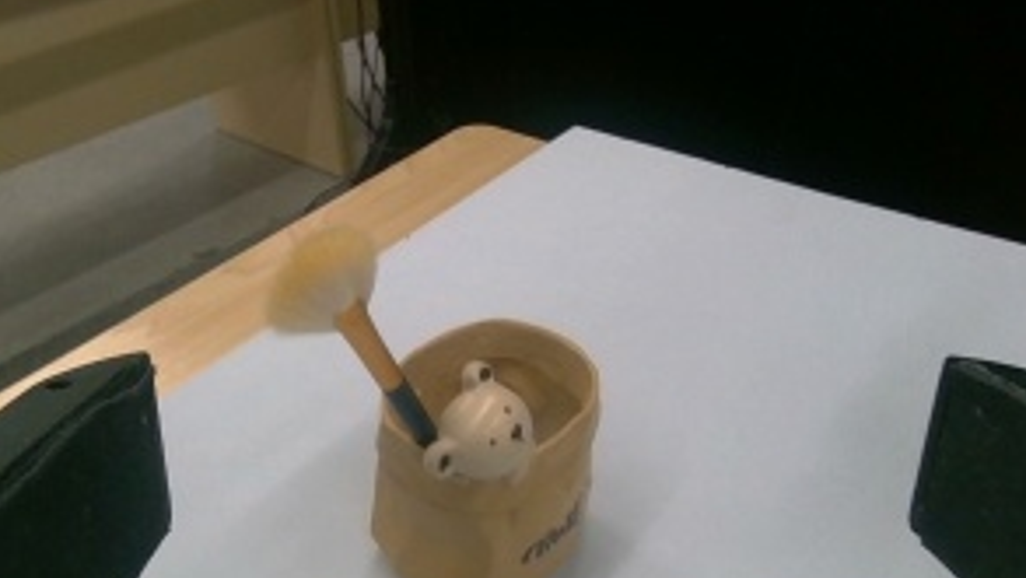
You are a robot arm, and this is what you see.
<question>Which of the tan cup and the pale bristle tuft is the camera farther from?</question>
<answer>The farther one is the tan cup.</answer>
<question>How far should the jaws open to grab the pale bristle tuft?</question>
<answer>Best guess: 0.023 metres.</answer>
